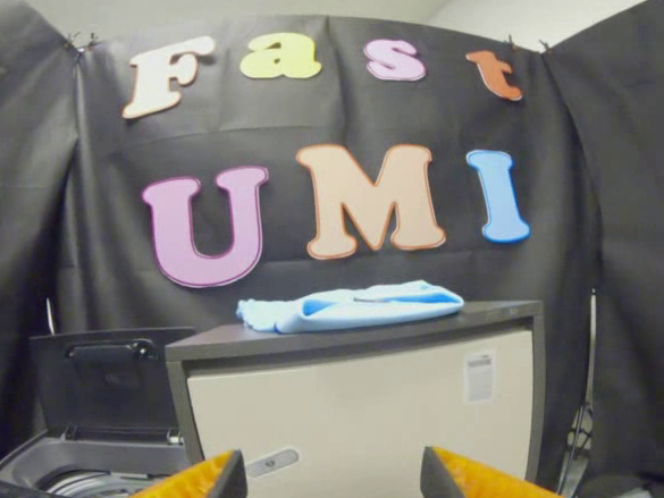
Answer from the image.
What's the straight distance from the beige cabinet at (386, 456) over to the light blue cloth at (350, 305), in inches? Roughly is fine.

7 inches

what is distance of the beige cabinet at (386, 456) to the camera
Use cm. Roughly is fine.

30 centimetres

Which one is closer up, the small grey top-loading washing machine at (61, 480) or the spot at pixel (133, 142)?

the small grey top-loading washing machine at (61, 480)

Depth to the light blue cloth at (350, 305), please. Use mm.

327 millimetres

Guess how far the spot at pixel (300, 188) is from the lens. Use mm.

902 millimetres

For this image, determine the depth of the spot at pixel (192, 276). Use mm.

839 millimetres

